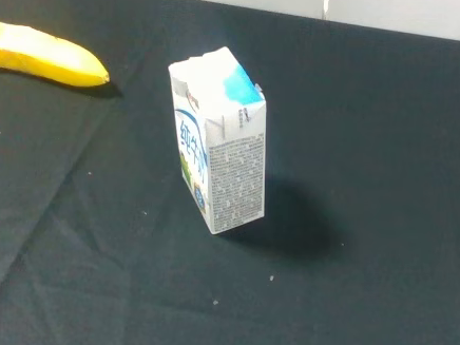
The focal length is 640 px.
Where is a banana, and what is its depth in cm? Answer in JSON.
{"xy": [29, 54], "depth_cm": 55.0}
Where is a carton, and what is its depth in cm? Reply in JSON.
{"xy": [221, 138], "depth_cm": 39.4}
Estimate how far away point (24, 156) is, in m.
0.501
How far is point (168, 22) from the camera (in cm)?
63.6
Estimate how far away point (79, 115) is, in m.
0.538
